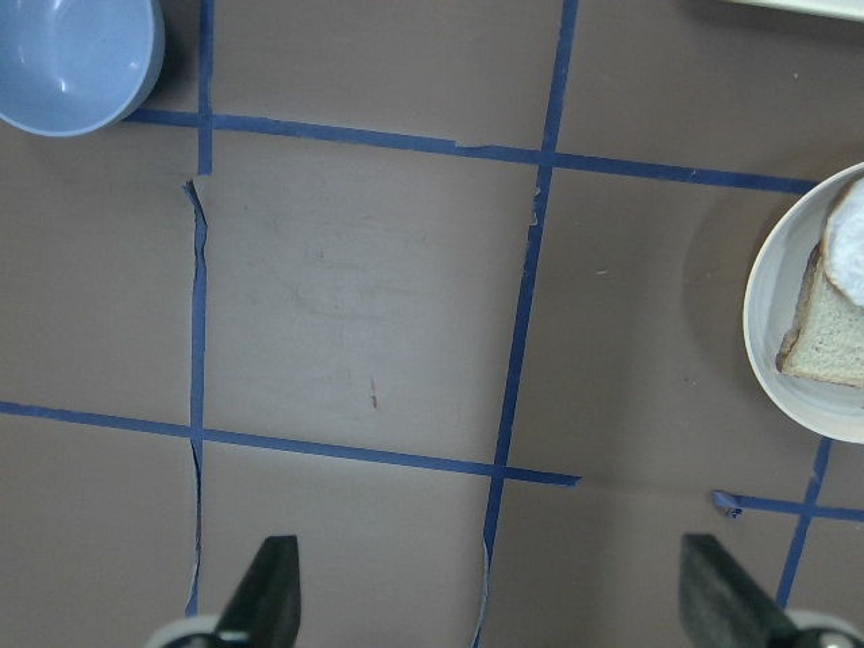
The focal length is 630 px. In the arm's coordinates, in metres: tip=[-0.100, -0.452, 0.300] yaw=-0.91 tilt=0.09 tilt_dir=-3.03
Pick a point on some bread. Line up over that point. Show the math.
Bread: pixel (824, 343)
Where the gripper would land: (474, 326)
Gap right in the picture ≈ 0.240 m
Gap up in the picture ≈ -0.013 m
Picture right, in the arm's axes = (cos(yaw), sin(yaw)) = (cos(-0.91), sin(-0.91)) = (0.614, -0.790)
Picture up, in the arm's axes = (-sin(yaw), cos(yaw)) = (0.790, 0.614)
Move = gap right * picture right + gap up * picture up = 0.240 * (0.614, -0.790) + (-0.013) * (0.790, 0.614) = (0.137, -0.198) m
Goal = tip + move = (-0.100, -0.452) + (0.137, -0.198) = (0.037, -0.650) m
Distance to move = sqrt(0.137^2 + (-0.198)^2) = 0.241 m
Lined up already (within 0.02 m)? 0.241 >= 0.02, so no
